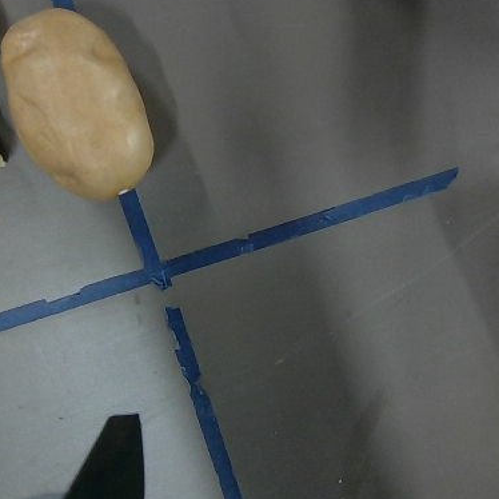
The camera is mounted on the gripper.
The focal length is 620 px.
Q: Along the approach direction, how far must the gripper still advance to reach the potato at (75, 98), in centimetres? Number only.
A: 12.6
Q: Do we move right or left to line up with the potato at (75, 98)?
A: left
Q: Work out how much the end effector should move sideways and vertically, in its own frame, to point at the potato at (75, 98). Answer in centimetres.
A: left: 10.4 / up: 9.2
